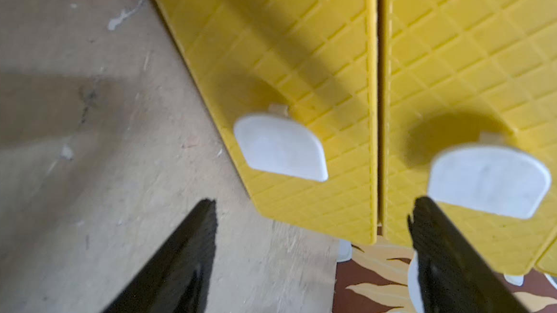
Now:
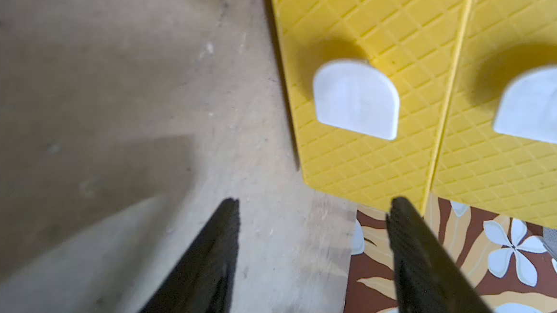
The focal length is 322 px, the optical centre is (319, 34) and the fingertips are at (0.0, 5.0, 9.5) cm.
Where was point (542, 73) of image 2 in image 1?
[468, 151]
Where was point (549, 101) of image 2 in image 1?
[480, 176]
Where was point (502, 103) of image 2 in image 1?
[432, 173]
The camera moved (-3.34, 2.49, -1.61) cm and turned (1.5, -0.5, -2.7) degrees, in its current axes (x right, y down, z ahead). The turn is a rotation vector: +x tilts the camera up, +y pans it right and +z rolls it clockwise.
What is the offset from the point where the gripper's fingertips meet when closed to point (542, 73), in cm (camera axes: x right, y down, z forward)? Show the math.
In image 1: (468, 151)
Lens distortion: small
With the camera's turn undone = (468, 151) rotated by (-1.5, 0.5, 2.7) degrees = (467, 168)
Disparity in y = 168 - 73 = 95 px
Pixels from centre = 168 - 34 = 134 px
Depth = (focal length * move down - pixels from centre * move ahead) / disparity = (322 * 2.49 - 134 * (-1.61)) / 95 = (801.78 - (-215.74)) / 95 = 1017.52 / 95 = 10.7 cm
Right of the camera = (x - centre x) * depth / focal length = (542 - 319) * 10.7 / 322 = 7.4 cm
Down from the camera = (y - centre y) * depth / focal length = (73 - 34) * 10.7 / 322 = 1.3 cm
From the fingertips = (right, down, depth) - fingertips = (7.4, 1.3, 10.7) - (0.0, 5.0, 9.5) = (7.4, -3.7, 1.2) cm
Would the fingertips close on that exact spot? no
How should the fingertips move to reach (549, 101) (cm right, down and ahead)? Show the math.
In image 1: (480, 176)
Lens distortion: small
With the camera's turn undone = (480, 176) rotated by (-1.5, 0.5, 2.7) degrees = (478, 194)
Disparity in y = 194 - 101 = 93 px
Pixels from centre = 194 - 34 = 160 px
Depth = (focal length * move down - pixels from centre * move ahead) / disparity = (322 * 2.49 - 160 * (-1.61)) / 93 = (801.78 - (-257.6)) / 93 = 1059.38 / 93 = 11.4 cm
Right of the camera ~ 8.2 cm
Down from the camera ~ 2.2 cm
From the fingertips = (right, down, depth) - fingertips = (8.2, 2.2, 11.4) - (0.0, 5.0, 9.5) = (8.2, -2.8, 1.9) cm
Would the fingertips close on that exact spot? no
